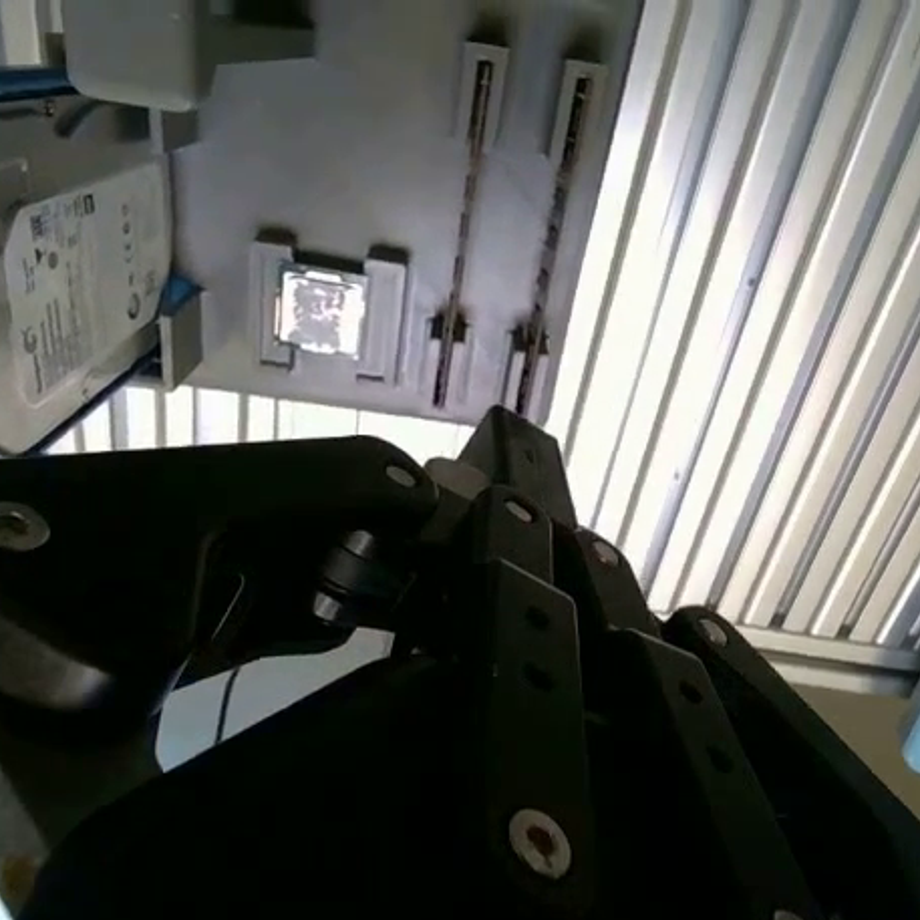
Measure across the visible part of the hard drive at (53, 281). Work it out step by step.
Real size ~ 9.8 cm
Opposite edges: (15, 103), (81, 408)
Size in the image = sqrt((81 - 15)**2 + (408 - 103)**2) = 312 px
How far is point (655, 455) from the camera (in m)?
0.389
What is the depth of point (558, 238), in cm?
33.0
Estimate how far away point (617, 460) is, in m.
0.390
